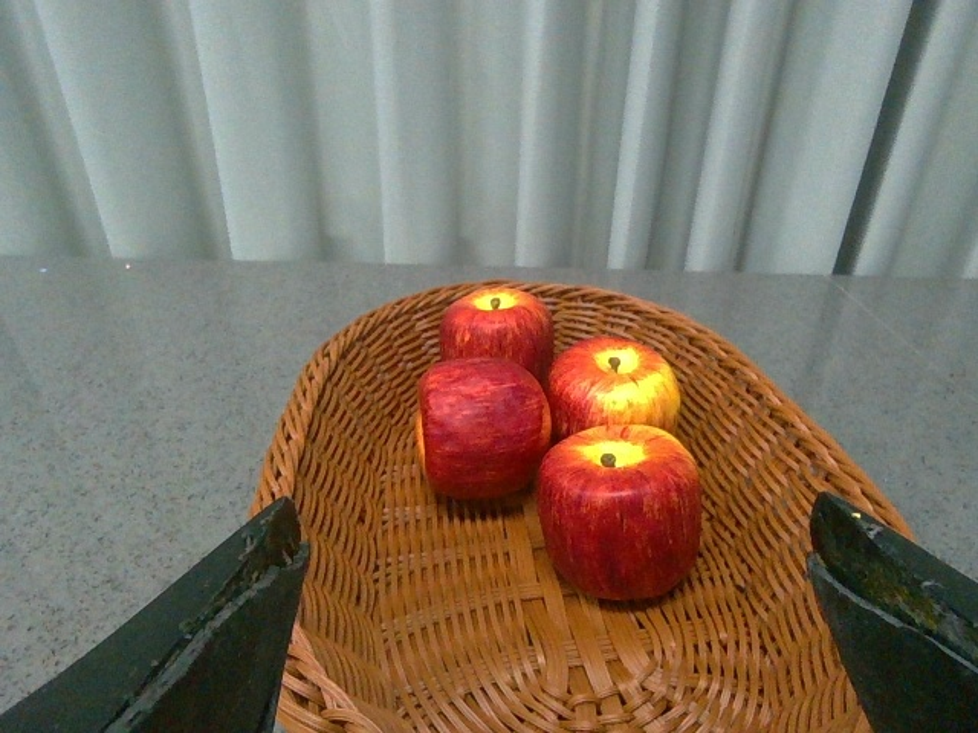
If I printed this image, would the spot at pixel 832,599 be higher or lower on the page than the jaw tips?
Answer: lower
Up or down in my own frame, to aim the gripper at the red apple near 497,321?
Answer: down
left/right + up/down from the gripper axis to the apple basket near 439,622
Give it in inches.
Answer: left by 1.1 inches and down by 5.5 inches
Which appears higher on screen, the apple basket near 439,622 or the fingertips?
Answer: the fingertips
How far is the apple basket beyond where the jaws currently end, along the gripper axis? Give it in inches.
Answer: 3.4 inches
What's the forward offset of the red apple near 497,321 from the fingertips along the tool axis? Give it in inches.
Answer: 9.2 inches
